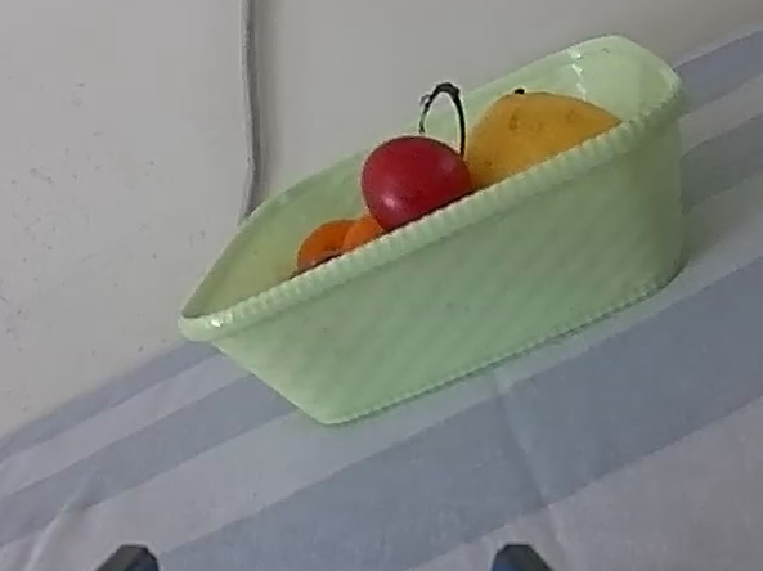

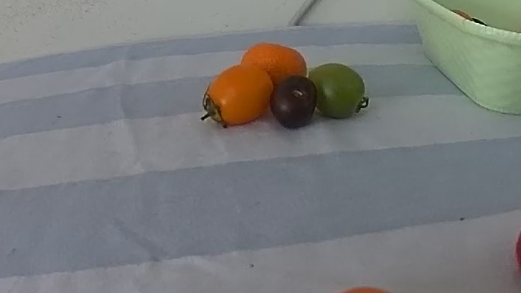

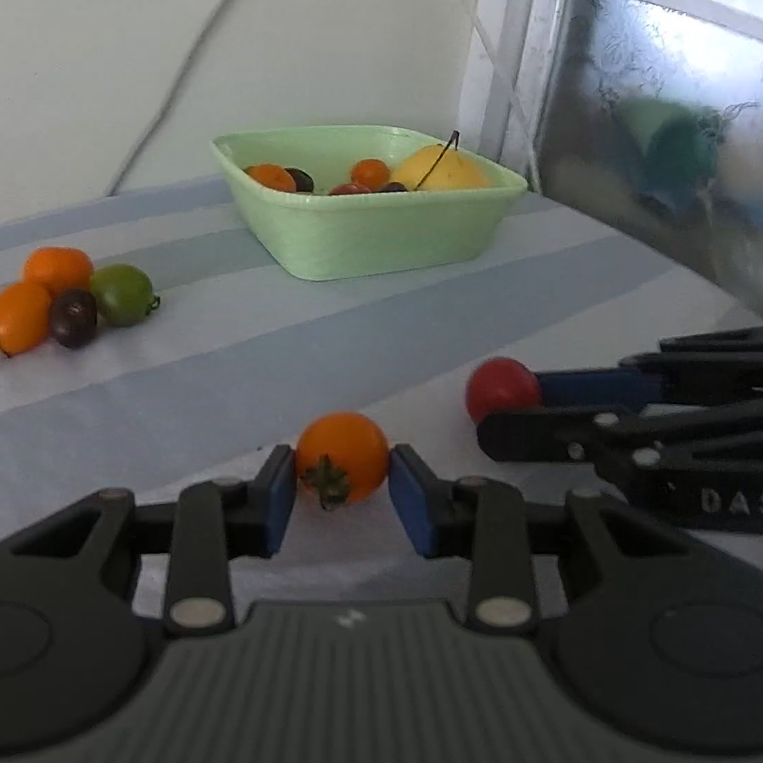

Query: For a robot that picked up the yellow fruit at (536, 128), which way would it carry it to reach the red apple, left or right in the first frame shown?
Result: left
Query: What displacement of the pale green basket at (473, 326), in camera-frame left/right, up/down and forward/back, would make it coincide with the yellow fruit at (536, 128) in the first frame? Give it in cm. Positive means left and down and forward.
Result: [-1.7, -5.4, -1.3]
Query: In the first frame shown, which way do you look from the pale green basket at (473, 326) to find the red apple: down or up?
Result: up
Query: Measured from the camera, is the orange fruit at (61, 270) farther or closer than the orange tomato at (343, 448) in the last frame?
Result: farther
